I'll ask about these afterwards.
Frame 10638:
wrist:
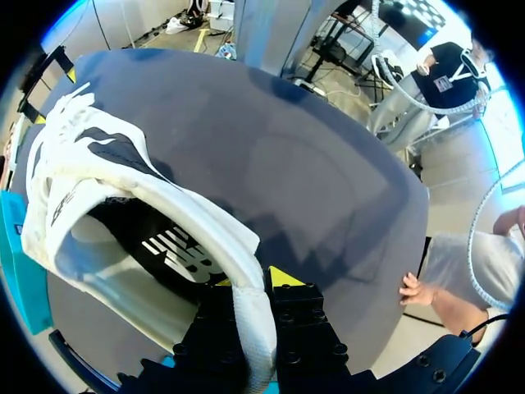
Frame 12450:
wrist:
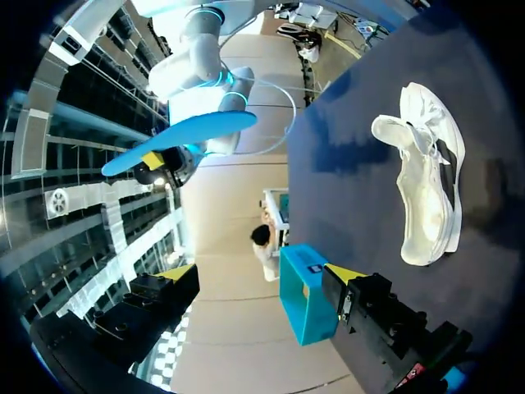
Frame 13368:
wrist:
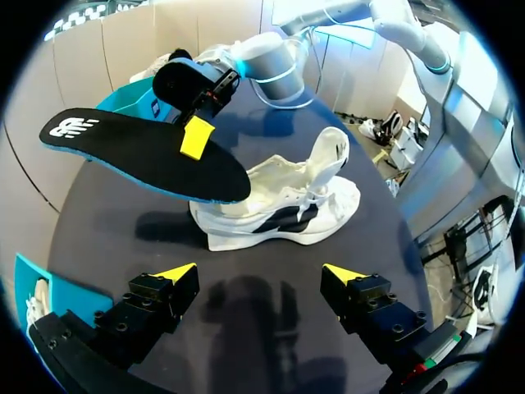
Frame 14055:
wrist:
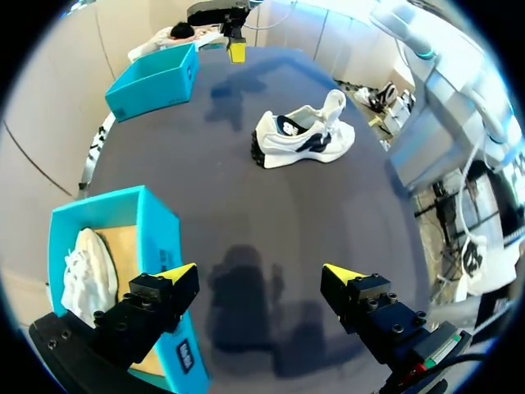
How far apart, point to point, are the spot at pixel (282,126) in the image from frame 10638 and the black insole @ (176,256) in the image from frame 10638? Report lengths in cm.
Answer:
Approx. 28.8 cm.
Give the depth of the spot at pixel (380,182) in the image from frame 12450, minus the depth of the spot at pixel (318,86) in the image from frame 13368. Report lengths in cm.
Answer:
-148.0 cm.
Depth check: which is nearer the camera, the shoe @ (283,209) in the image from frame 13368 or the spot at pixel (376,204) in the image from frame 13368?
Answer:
The shoe @ (283,209) in the image from frame 13368.
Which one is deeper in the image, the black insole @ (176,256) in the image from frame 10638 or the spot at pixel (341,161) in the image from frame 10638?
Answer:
The spot at pixel (341,161) in the image from frame 10638.
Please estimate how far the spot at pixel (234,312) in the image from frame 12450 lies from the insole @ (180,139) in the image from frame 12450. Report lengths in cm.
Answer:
Approx. 240.7 cm.
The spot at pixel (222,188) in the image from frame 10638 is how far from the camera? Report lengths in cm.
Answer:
Approx. 26.9 cm.
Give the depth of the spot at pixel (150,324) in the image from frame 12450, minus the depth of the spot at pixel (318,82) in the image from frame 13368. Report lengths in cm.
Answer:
-172.0 cm.
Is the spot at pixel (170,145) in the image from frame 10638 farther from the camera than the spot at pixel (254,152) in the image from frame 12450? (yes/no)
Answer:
No.
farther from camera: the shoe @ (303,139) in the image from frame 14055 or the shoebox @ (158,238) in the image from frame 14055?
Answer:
The shoe.
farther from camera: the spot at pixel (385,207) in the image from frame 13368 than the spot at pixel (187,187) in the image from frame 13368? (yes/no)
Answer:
Yes.
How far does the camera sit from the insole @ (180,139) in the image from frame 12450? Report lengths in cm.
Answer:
Approx. 21.5 cm.
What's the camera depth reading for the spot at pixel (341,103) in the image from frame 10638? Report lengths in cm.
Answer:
Approx. 136.7 cm.
